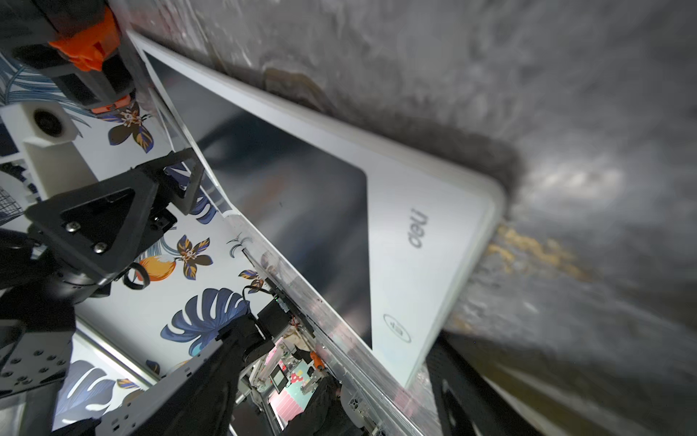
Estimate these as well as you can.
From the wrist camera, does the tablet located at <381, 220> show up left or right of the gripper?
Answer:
Right.
